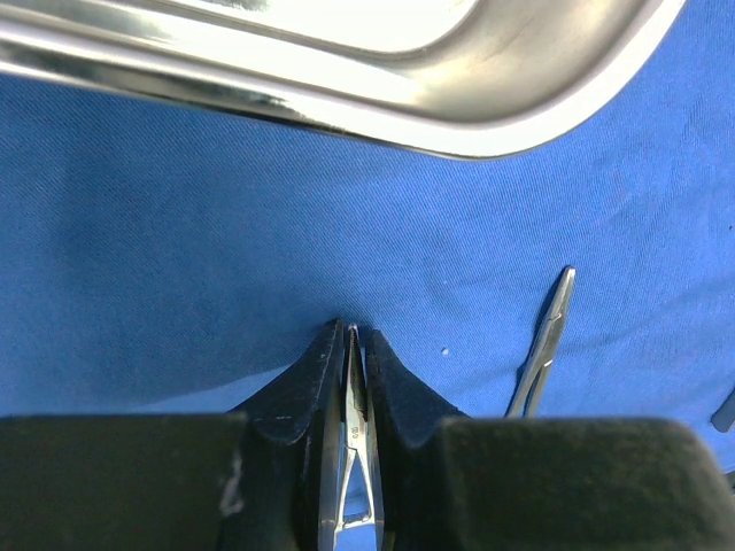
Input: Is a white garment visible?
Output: no
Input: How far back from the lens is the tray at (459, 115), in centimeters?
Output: 6.7cm
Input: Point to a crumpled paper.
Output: no crumpled paper in view
